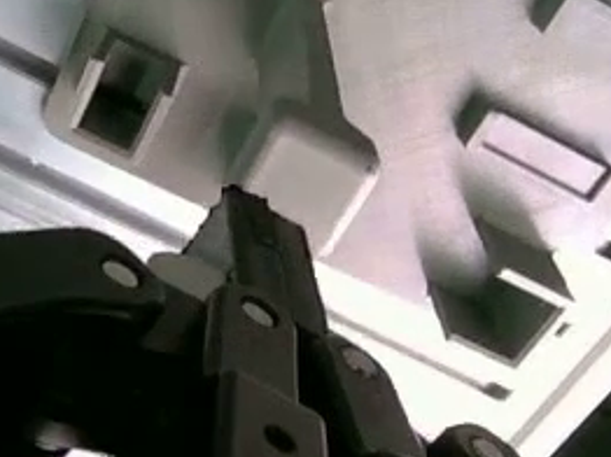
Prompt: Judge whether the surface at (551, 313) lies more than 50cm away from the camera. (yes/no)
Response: no

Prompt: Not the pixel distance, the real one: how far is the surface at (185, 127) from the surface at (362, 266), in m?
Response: 0.092m

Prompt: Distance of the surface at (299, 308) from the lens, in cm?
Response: 14.1cm

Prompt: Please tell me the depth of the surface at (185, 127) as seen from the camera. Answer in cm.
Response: 35.3cm

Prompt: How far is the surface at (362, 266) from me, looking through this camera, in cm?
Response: 38.2cm

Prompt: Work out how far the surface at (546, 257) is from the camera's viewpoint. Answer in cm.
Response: 37.8cm

